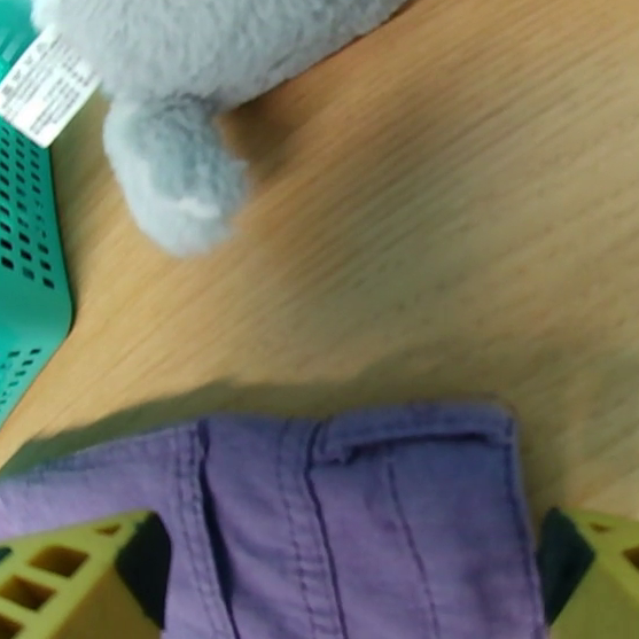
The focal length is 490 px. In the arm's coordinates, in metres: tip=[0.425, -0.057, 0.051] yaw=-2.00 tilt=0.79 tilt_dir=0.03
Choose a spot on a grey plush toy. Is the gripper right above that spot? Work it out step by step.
Grey plush toy: pixel (230, 10)
Going straight down, the gripper lands at: (408, 516)
Offset right in the picture ≈ -0.022 m
Offset up in the picture ≈ 0.120 m
Picture right, in the arm's axes = (cos(yaw), sin(yaw)) = (cos(-2.00), sin(-2.00)) = (-0.416, -0.909)
Picture up, in the arm's axes = (-sin(yaw), cos(yaw)) = (0.909, -0.416)
Move = offset right × picture right + offset up × picture up = -0.022 × (-0.416, -0.909) + 0.120 × (0.909, -0.416) = (0.118, -0.030) m
Target = tip + move = (0.425, -0.057) + (0.118, -0.030) = (0.543, -0.087) m
Distance to move = √(0.118² + (-0.030)²) = 0.122 m
Lined up (within 0.02 m)? 0.122 ≥ 0.02, so no
